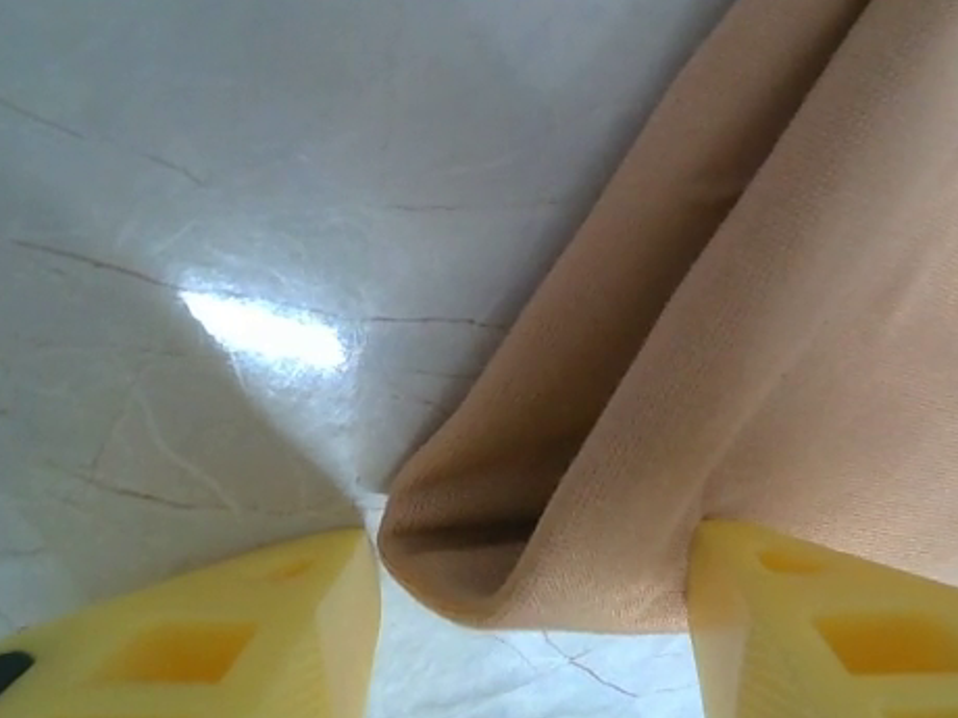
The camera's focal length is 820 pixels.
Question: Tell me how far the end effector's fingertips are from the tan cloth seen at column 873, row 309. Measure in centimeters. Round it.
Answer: 5

